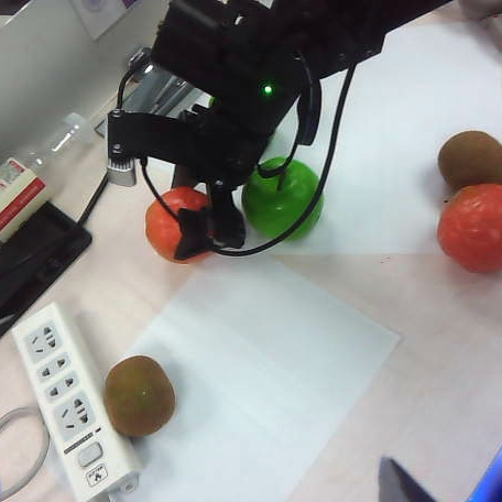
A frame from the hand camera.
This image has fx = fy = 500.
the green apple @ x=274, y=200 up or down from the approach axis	Down.
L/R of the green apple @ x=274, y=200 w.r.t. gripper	Right.
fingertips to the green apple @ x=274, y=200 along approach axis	37.6 centimeters.
